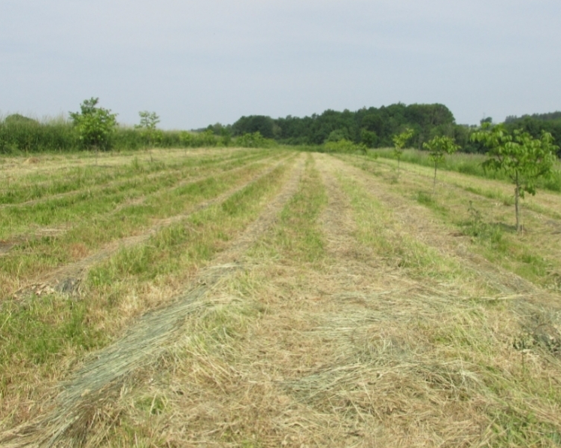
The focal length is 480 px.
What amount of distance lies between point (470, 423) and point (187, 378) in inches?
81.0

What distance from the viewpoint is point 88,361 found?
4.08 m

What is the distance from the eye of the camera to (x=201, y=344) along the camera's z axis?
4.14 m

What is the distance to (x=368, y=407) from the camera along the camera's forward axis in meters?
3.42

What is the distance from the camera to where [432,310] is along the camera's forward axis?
5067 mm

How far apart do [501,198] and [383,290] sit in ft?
41.2

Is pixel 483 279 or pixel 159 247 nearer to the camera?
pixel 483 279

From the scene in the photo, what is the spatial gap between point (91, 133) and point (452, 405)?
74.2 feet

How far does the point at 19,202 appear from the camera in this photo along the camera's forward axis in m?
11.7

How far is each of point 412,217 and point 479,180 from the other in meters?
15.8

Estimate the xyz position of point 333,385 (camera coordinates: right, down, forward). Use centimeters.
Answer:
(40, 122, 365)

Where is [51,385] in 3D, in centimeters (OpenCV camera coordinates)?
(-173, 122, 372)

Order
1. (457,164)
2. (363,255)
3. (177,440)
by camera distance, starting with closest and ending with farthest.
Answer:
(177,440), (363,255), (457,164)

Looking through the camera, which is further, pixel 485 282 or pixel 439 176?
pixel 439 176

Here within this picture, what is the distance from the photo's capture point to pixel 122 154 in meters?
32.8

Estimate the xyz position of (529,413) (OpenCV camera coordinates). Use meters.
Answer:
(1.72, 1.30, 3.28)

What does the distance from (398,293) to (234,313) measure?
2.04m

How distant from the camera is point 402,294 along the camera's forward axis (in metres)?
5.66

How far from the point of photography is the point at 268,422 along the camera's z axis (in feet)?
10.7

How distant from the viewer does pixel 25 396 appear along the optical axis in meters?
3.57

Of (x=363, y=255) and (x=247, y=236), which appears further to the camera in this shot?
(x=247, y=236)

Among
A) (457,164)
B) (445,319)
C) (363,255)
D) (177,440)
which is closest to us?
(177,440)

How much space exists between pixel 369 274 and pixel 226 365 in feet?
10.3
